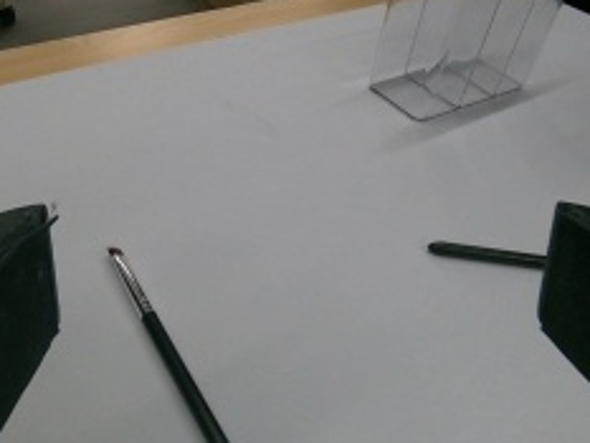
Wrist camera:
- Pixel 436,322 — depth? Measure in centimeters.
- Roughly 27.8 cm.
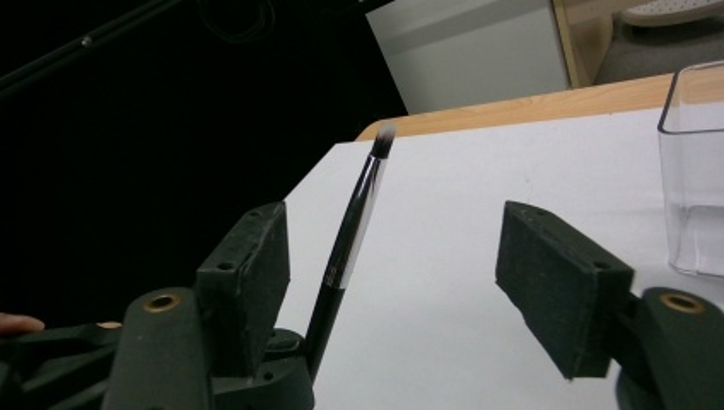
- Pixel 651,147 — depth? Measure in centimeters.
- Roughly 29.6 cm.
